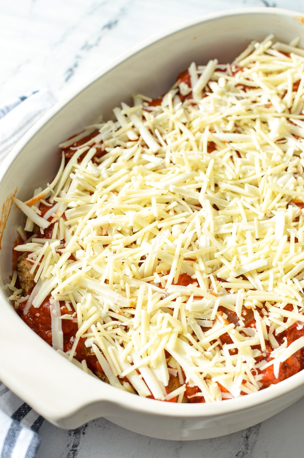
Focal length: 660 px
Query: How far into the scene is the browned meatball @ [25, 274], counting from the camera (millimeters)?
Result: 448 mm
